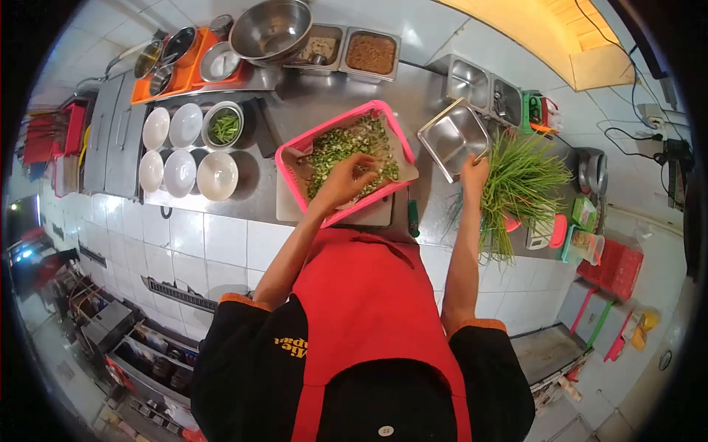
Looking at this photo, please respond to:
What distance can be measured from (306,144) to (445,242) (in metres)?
0.560

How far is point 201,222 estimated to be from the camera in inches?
60.37

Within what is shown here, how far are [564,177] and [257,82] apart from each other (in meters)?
0.991

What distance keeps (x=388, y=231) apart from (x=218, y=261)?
60.34 inches

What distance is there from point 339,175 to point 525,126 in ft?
2.229

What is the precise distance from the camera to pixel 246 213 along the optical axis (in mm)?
671

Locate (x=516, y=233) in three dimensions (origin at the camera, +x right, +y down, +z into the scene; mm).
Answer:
(710, 36, 815)

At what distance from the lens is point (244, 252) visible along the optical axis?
1.589 m

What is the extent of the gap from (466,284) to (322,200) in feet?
1.150

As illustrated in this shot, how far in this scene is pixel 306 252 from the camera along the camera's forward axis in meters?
0.426

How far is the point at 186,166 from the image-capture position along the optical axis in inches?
22.76

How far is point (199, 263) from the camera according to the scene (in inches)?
62.29

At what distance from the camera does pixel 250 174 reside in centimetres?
64.6

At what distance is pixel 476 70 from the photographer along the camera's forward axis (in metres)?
0.552

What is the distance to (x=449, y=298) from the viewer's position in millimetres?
464

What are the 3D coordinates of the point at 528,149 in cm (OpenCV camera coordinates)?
(52.7, -23.1, 51.4)

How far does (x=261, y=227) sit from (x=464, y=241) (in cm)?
140.4

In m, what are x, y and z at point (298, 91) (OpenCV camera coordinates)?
(-0.183, -0.431, 0.623)
